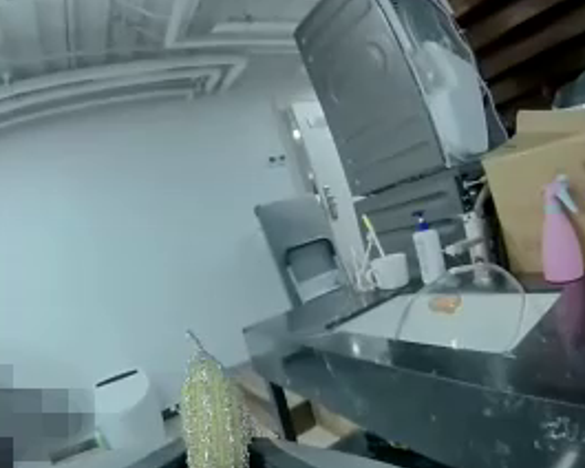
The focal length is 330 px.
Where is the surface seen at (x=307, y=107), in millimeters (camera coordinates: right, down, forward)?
(170, -1233, 3210)

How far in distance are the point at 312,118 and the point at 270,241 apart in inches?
53.45

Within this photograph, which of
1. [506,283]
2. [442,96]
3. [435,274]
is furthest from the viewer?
[442,96]

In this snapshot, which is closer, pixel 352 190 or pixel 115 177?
pixel 352 190

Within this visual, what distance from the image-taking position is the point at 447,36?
50.59 inches

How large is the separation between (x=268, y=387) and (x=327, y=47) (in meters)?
1.358

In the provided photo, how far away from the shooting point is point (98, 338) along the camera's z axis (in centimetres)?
203.1

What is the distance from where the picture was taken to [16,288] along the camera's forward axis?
5.923ft

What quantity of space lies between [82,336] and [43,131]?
160.8 cm

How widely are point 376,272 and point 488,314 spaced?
1.374 feet

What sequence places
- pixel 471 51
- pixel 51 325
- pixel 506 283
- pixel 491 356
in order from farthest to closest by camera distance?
pixel 51 325 → pixel 471 51 → pixel 506 283 → pixel 491 356

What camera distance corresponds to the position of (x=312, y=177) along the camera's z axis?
3.146 metres

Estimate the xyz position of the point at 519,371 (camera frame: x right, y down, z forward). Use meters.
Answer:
(0.290, 0.162, 0.368)

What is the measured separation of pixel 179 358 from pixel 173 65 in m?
2.201

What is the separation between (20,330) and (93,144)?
1501mm

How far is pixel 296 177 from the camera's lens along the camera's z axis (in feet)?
10.264

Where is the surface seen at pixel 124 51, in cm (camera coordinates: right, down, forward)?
(-124.8, -146.8, 225.7)

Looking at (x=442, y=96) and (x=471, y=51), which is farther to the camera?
(x=471, y=51)

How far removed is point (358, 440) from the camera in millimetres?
1017

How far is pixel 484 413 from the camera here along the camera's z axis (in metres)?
0.359

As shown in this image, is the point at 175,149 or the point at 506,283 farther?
the point at 175,149

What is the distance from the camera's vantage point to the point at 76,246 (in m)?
2.072

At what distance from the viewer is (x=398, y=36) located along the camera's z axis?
3.751 ft
